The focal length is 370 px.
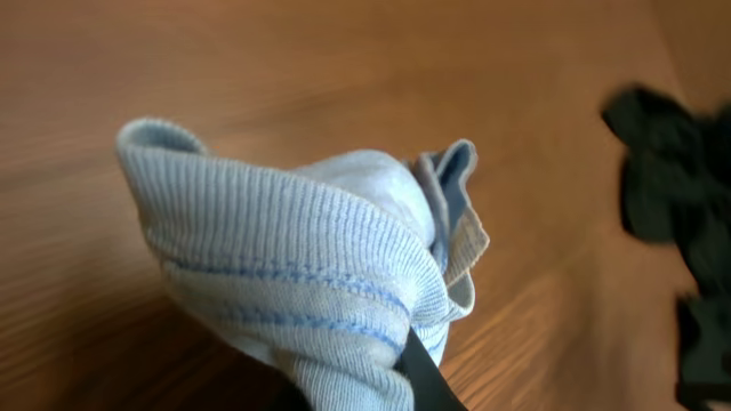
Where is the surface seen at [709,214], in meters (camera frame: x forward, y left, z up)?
(0.536, -0.500, -0.010)

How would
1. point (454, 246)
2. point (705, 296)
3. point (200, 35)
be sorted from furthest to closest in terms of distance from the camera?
1. point (705, 296)
2. point (200, 35)
3. point (454, 246)

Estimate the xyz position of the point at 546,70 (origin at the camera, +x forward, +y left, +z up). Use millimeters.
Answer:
(439, -214, 163)

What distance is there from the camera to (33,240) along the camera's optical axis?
176 mm

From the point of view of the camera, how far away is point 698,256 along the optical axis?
0.534m

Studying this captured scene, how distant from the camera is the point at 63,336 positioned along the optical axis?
17.5 cm

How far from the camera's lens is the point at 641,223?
1.559ft

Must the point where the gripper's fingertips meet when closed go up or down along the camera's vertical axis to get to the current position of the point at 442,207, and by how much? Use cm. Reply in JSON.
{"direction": "up", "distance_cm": 3.4}

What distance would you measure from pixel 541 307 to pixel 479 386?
0.350 feet

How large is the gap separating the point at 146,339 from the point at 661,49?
0.856m

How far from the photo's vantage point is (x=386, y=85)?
1.008 feet

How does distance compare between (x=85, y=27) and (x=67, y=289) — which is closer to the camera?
(x=67, y=289)

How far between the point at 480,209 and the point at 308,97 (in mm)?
179

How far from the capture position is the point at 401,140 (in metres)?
0.303

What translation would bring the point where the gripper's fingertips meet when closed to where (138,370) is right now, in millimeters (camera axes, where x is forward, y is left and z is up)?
(91, 115, -49)

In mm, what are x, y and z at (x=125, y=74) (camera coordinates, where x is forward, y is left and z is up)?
(210, 138, 75)

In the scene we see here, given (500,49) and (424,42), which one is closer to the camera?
(424,42)

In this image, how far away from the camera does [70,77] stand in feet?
0.643

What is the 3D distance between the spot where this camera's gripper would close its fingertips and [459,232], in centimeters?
6.8

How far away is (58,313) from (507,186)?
1.137 ft

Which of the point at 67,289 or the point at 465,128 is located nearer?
the point at 67,289

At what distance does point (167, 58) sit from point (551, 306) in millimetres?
379

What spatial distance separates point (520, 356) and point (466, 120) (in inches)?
8.62

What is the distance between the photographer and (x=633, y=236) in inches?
18.42

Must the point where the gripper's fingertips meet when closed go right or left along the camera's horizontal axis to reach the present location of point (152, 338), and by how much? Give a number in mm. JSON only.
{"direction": "left", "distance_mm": 111}

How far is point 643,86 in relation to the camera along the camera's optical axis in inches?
22.67

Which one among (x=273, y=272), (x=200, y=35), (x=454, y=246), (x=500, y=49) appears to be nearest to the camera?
(x=273, y=272)
